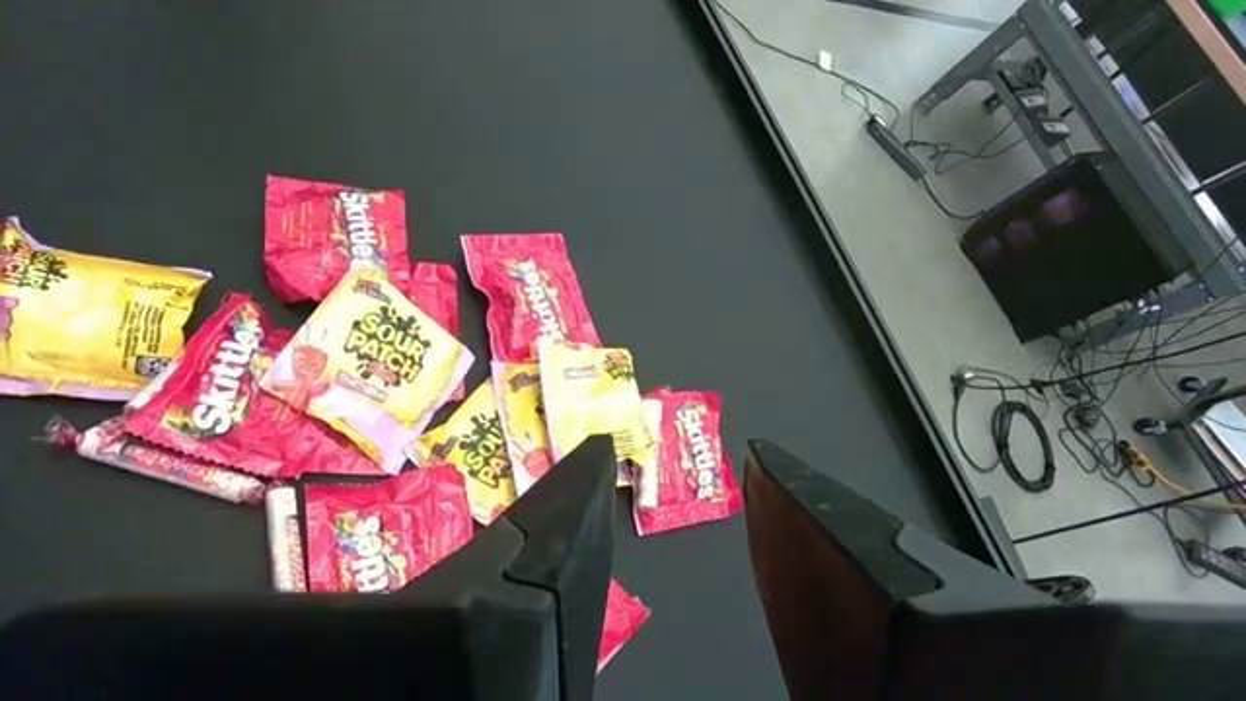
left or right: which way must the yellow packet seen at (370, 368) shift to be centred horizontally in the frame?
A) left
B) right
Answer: B
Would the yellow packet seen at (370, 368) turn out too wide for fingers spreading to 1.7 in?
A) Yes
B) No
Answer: A
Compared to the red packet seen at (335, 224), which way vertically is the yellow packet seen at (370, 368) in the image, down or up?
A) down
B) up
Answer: A
